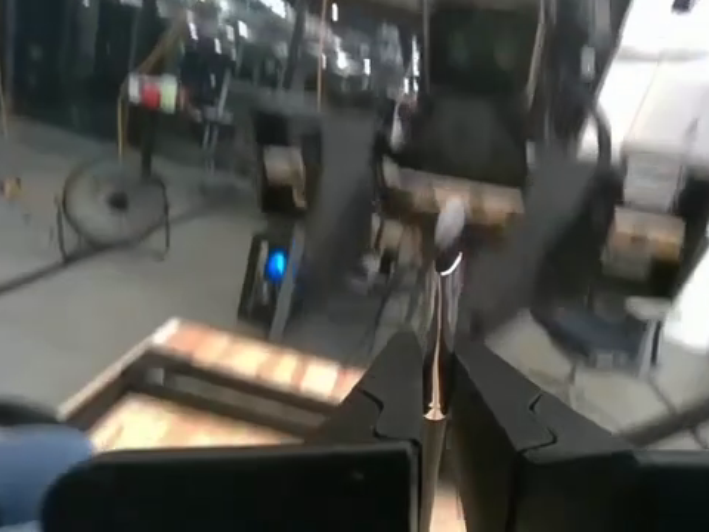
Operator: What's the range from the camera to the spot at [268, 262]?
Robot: 2.34 metres.
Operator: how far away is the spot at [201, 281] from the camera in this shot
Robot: 2.93 metres.
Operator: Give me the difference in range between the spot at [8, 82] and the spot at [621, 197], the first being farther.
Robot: 4.35 metres.
